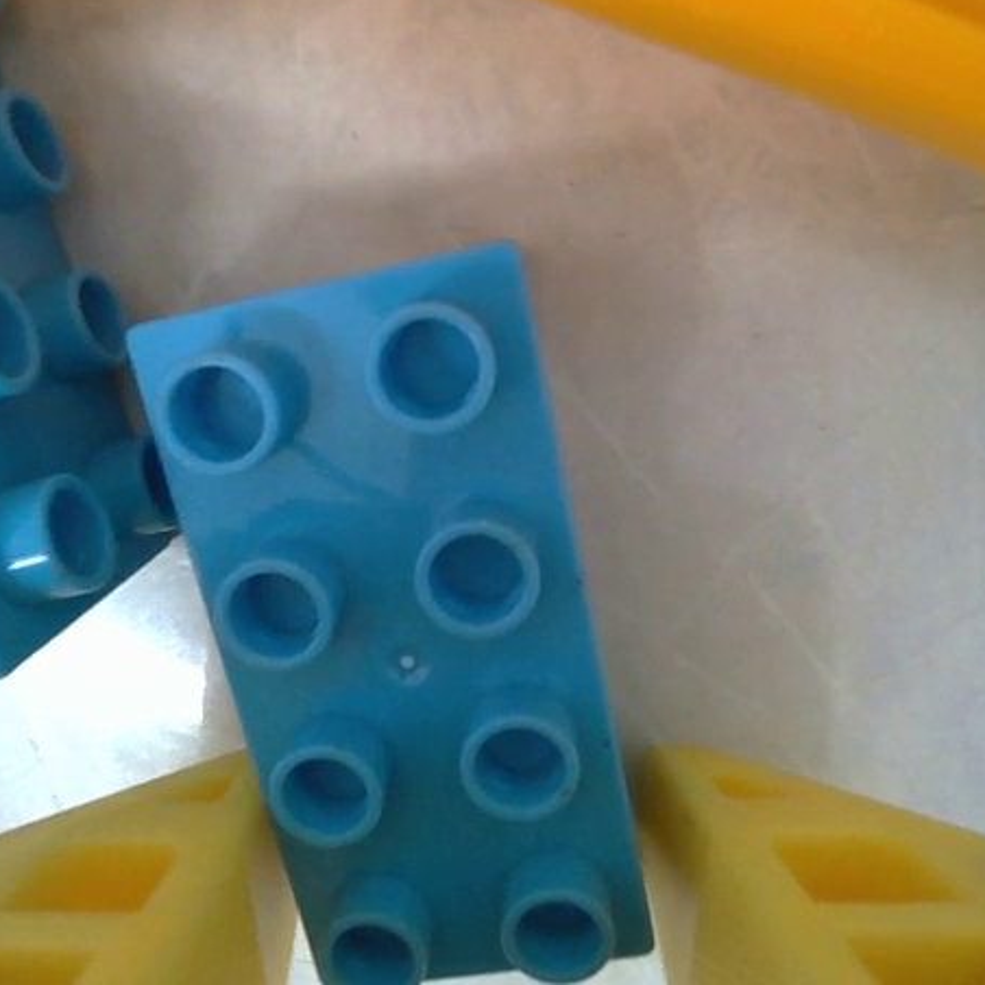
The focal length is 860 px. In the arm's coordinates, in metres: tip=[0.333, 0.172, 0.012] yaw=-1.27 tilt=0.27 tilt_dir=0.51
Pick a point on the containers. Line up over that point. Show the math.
Containers: at (818, 27)
Where the gripper would land: (472, 788)
Offset right in the image ≈ 0.021 m
Offset up in the image ≈ 0.066 m
Image right, in the arm's axes = (cos(yaw), sin(yaw)) = (cos(-1.27), sin(-1.27)) = (0.296, -0.955)
Image up, in the arm's axes = (-sin(yaw), cos(yaw)) = (0.955, 0.296)
Move = offset right * image right + offset up * image up = 0.021 * (0.296, -0.955) + 0.066 * (0.955, 0.296) = (0.069, -0.001) m
Target = tip + move = (0.333, 0.172) + (0.069, -0.001) = (0.402, 0.171) m
Distance to move = sqrt(0.069^2 + (-0.001)^2) = 0.069 m
Lined up already (within 0.02 m)? 0.069 >= 0.02, so no
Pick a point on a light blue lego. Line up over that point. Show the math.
Light blue lego: at (393, 593)
Where the gripper would land: (472, 788)
Offset right in the image ≈ -0.005 m
Offset up in the image ≈ 0.029 m
Image right, in the arm's axes = (cos(yaw), sin(yaw)) = (cos(-1.27), sin(-1.27)) = (0.296, -0.955)
Image up, in the arm's axes = (-sin(yaw), cos(yaw)) = (0.955, 0.296)
Move = offset right * image right + offset up * image up = -0.005 * (0.296, -0.955) + 0.029 * (0.955, 0.296) = (0.026, 0.013) m
Target = tip + move = (0.333, 0.172) + (0.026, 0.013) = (0.359, 0.185) m
Distance to move = sqrt(0.026^2 + 0.013^2) = 0.029 m
Lined up already (within 0.02 m)? 0.029 >= 0.02, so no
